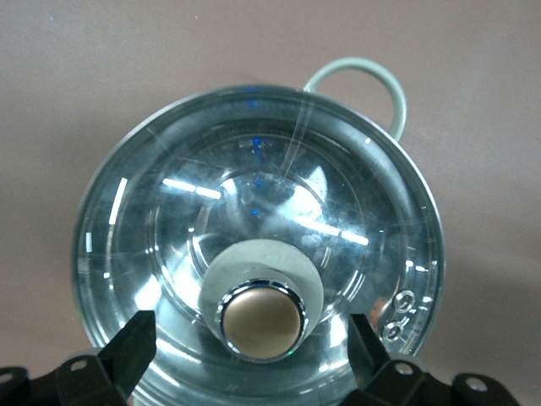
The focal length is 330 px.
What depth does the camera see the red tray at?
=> This image doesn't seem to have a red tray in it.
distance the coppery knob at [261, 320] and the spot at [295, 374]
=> 102mm.
